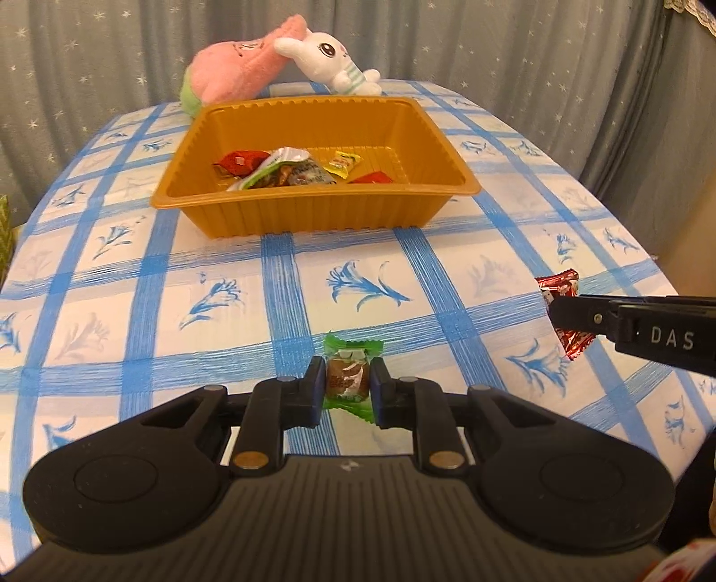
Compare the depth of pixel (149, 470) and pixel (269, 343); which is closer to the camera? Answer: pixel (149, 470)
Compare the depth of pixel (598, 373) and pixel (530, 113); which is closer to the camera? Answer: pixel (598, 373)
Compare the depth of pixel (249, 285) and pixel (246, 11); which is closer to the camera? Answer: pixel (249, 285)
